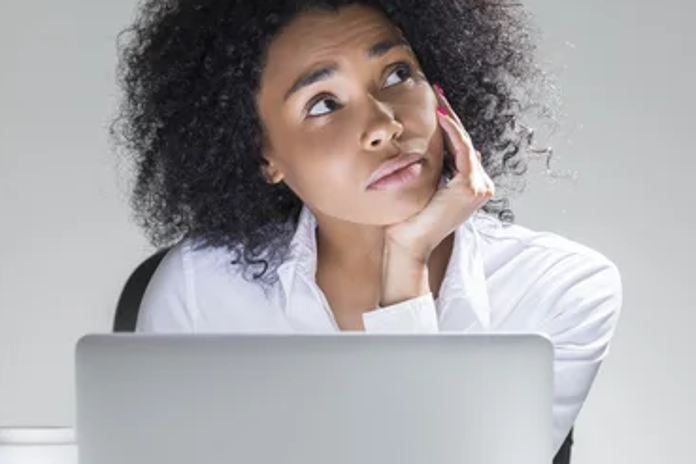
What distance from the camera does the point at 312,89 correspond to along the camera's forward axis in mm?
2396

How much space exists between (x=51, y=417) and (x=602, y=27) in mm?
1882

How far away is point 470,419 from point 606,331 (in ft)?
3.85

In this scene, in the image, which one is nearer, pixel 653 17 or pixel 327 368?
pixel 327 368

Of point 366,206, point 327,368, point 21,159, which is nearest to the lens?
point 327,368

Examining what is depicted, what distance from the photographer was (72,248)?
3.84 meters

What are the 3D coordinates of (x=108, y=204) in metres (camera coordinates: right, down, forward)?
(-0.66, -0.08, 3.86)

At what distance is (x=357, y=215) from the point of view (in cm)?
233

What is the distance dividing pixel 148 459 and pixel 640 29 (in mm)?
3238

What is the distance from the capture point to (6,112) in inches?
153

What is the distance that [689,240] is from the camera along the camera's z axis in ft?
13.1

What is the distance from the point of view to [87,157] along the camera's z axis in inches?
153

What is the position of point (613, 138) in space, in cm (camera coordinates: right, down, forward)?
(75, -26, 402)

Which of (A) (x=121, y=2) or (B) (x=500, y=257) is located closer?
(B) (x=500, y=257)

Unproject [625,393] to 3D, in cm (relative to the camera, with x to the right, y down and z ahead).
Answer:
(77, 45, 393)

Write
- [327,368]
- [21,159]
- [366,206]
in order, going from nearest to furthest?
[327,368]
[366,206]
[21,159]

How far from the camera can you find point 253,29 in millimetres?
2473

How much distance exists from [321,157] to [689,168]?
197 cm

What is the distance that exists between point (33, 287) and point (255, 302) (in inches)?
64.8

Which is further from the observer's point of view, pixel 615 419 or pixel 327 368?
pixel 615 419

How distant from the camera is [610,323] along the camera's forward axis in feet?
7.22

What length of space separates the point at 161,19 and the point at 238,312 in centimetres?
63

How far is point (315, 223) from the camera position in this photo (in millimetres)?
2448
